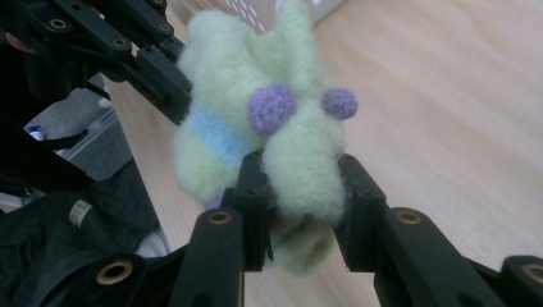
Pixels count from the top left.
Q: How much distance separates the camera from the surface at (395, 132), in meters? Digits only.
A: 0.167
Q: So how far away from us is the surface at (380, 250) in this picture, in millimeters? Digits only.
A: 70
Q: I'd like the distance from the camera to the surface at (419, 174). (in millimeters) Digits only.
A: 152
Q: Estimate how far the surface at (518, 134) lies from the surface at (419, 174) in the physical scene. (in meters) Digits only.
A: 0.052
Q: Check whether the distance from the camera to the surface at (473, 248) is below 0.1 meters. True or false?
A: False
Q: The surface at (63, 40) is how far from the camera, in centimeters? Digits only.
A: 11.4
